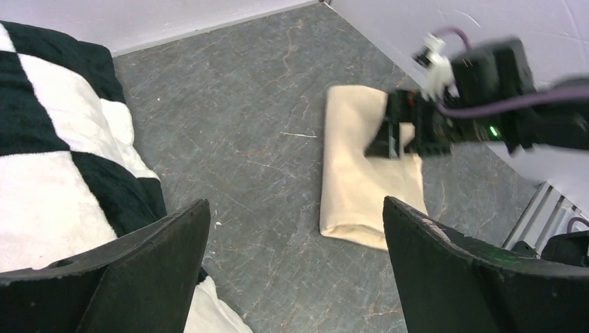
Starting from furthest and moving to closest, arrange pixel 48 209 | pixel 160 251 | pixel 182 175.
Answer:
pixel 182 175 > pixel 48 209 > pixel 160 251

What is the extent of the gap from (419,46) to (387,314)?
61.3 cm

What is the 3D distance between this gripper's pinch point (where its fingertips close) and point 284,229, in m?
0.313

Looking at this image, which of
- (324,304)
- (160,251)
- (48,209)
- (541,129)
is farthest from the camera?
(324,304)

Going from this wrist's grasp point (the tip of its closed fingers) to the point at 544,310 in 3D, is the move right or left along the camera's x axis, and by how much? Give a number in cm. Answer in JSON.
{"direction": "right", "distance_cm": 4.6}

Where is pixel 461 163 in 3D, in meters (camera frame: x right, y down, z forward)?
(0.341, -0.008, 0.629)

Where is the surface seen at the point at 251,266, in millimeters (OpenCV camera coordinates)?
(-66, 137, 413)

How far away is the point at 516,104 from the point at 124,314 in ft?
1.284

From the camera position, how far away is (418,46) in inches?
28.78

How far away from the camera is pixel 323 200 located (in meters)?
0.480

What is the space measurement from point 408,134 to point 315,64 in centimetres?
30.7

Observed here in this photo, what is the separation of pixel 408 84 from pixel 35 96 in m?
0.691

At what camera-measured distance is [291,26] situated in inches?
28.41

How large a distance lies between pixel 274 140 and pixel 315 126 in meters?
0.092

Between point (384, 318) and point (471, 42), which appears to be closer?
point (384, 318)

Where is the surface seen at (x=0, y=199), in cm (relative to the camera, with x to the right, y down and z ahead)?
(-20.2, 2.2, 20.2)

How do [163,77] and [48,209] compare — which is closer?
[48,209]

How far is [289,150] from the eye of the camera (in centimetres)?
53.0

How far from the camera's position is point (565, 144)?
303 millimetres

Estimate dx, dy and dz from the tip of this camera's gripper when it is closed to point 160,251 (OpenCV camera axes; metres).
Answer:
(-0.042, 0.008, -0.055)

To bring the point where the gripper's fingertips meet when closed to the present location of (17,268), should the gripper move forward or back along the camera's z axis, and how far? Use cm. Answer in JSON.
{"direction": "forward", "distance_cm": 3.5}

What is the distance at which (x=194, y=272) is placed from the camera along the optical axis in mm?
125

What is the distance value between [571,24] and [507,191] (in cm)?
32.0

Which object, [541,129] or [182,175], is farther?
[182,175]

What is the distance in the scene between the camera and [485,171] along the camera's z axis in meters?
0.636

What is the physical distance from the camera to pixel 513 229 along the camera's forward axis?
0.571 metres

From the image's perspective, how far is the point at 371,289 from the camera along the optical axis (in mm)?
439
